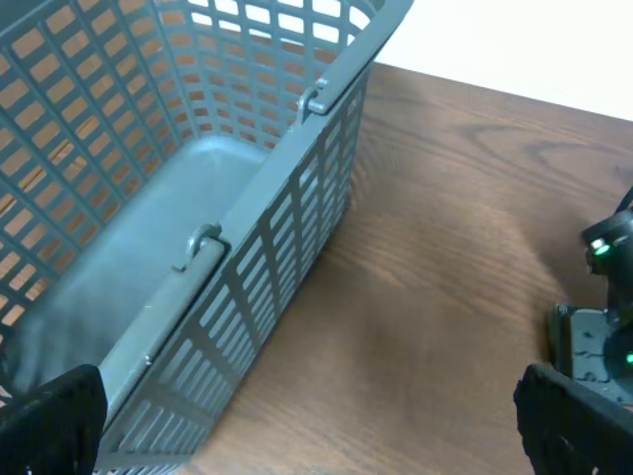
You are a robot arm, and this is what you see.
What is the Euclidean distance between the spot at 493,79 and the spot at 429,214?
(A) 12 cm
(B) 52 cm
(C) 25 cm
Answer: C
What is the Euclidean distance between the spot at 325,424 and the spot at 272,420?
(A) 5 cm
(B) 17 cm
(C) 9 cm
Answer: A
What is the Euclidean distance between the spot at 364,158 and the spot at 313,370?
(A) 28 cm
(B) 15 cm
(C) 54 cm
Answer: A
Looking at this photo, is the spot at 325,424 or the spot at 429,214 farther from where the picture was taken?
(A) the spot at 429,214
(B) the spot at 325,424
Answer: A
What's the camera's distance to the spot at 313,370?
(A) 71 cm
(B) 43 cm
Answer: B
